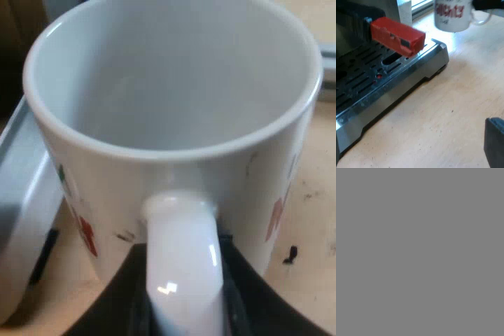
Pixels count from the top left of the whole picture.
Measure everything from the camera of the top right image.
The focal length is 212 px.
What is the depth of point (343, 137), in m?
0.288
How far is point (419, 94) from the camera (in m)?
0.388
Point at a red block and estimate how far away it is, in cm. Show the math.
Position in the image: (397, 35)
Endpoints: (370, 25), (423, 48)
Apparent span = √((423 − 370)² + (48 − 25)²) = 58 px
Actual span ≈ 5.0 cm
Distance = focal length × actual span ÷ apparent span = 212 × 5.0 ÷ 58 = 18.3 cm
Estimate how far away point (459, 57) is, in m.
0.473
